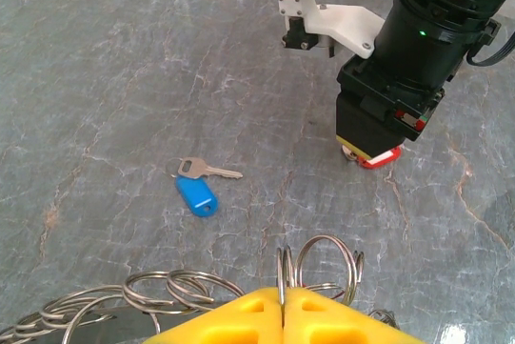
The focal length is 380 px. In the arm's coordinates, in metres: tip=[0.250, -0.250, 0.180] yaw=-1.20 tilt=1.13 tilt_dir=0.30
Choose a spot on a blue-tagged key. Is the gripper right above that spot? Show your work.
Blue-tagged key: pixel (199, 193)
Where the gripper would land: below the image
Error right in the image: about -0.048 m
Error up in the image: about 0.141 m
Image right, in the arm's axes = (cos(yaw), sin(yaw)) = (cos(-1.20), sin(-1.20)) = (0.362, -0.932)
Image up, in the arm's axes = (-sin(yaw), cos(yaw)) = (0.932, 0.362)
Move = error right * image right + error up * image up = -0.048 * (0.362, -0.932) + 0.141 * (0.932, 0.362) = (0.114, 0.096) m
Goal = tip + move = (0.250, -0.250) + (0.114, 0.096) = (0.364, -0.154) m
Distance to move = sqrt(0.114^2 + 0.096^2) = 0.149 m
Lined up (within 0.02 m)? 0.149 >= 0.02, so no
